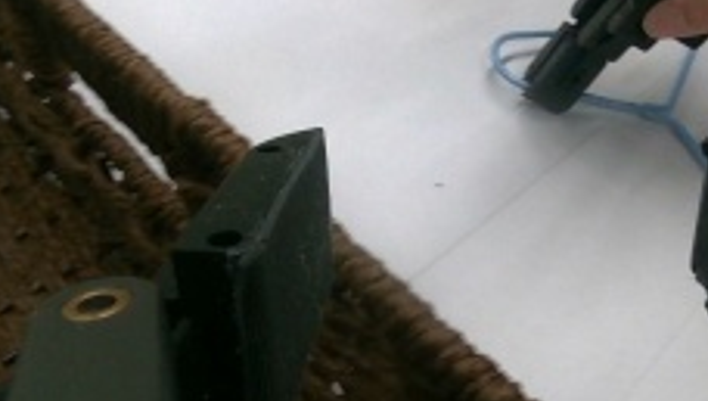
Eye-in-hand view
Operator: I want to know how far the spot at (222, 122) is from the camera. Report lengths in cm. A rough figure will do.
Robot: Its depth is about 16 centimeters.
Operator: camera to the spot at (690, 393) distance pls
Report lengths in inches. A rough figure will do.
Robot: Approximately 9 inches.
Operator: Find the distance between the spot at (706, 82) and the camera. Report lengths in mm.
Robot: Close to 353 millimeters.
